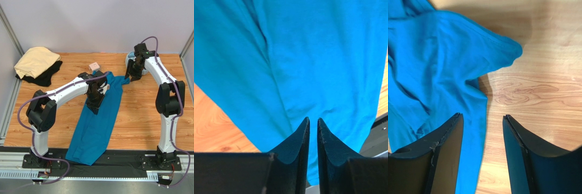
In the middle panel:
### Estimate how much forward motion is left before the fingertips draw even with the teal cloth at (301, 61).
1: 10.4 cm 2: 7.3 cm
2

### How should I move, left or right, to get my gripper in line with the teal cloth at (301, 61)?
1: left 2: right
1

